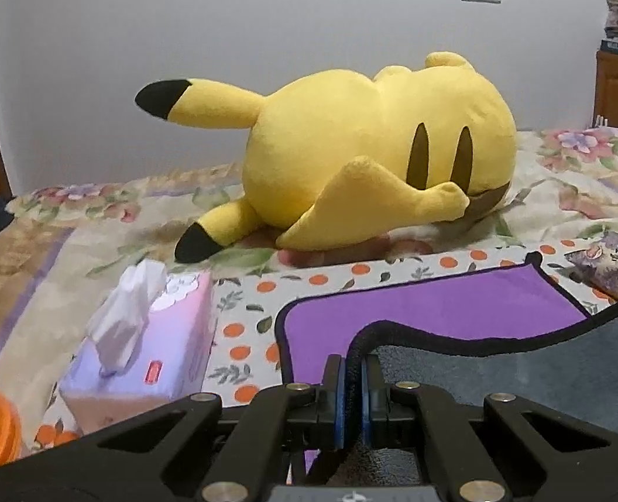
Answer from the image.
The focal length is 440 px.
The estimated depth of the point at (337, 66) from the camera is 58.0 inches.
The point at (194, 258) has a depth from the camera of 22.3 inches.
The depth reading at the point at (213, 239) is 22.8 inches.
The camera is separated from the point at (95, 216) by 27.5 inches.
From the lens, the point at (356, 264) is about 19.2 inches away.
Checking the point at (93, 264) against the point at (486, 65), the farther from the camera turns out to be the point at (486, 65).
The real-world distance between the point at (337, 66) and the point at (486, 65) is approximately 23.1 inches.
